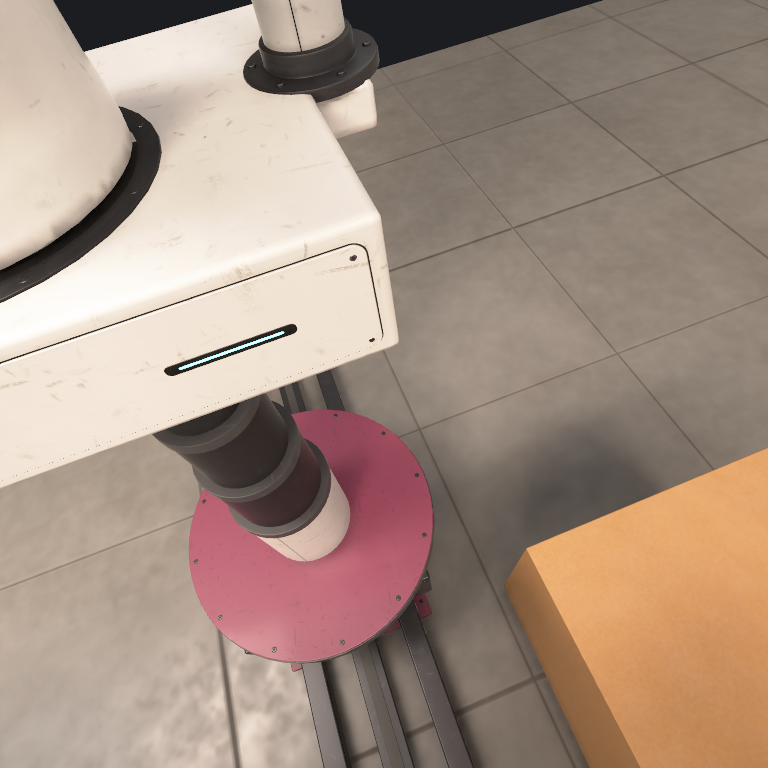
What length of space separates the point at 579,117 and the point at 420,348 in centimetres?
134.9

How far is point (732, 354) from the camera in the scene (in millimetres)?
1239

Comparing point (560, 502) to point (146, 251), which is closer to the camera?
point (146, 251)

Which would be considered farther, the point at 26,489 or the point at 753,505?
the point at 26,489

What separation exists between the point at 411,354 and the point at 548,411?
41.9cm

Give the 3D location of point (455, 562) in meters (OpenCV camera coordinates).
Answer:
(0.163, 0.407, 1.041)

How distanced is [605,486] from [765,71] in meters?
2.08

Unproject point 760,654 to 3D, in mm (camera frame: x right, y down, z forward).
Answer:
(497, 357, 604)

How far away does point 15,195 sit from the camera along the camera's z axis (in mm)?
194

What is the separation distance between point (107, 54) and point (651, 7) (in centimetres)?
308.1

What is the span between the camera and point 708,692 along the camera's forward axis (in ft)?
1.93

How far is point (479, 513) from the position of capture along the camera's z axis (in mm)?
1093

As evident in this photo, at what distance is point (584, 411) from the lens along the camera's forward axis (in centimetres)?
120.2

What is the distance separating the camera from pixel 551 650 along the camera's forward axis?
31.00 inches

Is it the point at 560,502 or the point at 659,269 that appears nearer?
the point at 560,502

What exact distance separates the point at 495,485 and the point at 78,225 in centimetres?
104.8

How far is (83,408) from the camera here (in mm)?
236

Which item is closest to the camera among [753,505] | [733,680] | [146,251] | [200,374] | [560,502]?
[146,251]

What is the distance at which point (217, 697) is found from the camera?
37.62 inches

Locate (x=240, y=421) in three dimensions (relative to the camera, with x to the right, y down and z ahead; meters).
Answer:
(-0.147, 0.038, 0.468)

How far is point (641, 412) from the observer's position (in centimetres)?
118.1

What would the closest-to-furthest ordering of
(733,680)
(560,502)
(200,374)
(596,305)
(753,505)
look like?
(200,374) < (733,680) < (753,505) < (560,502) < (596,305)

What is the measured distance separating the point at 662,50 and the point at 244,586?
9.130ft
